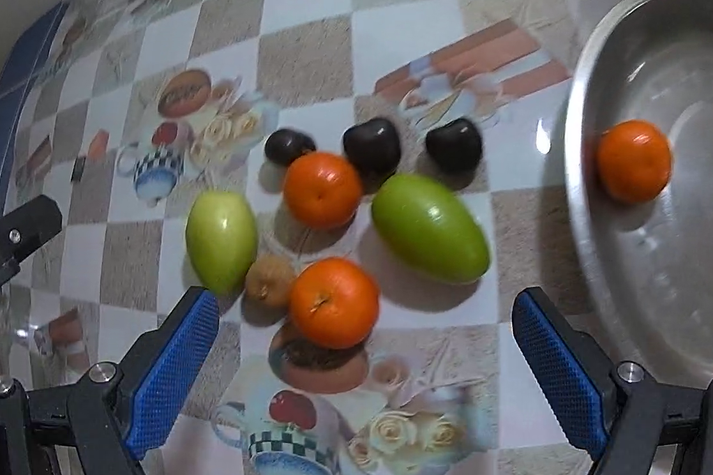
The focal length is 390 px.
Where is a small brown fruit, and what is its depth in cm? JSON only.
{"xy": [270, 276], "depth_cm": 17.2}
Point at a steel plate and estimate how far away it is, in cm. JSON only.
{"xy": [667, 71], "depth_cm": 15.8}
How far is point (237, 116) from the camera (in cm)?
23.3
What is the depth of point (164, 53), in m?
0.277
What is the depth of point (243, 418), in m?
0.174
